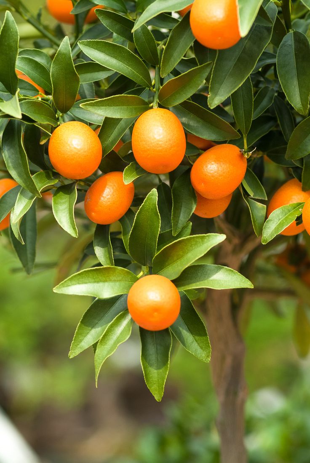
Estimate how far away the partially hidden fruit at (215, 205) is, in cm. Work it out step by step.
Opposite edges: (196, 204), (229, 204)
Physical span ≈ 1.8 cm
Span in the image = 229 - 196 = 33 px
Focal length ≈ 1690 px
Depth = focal length * physical span / span in the image = 1690 * 1.8 / 33 = 92.2 cm
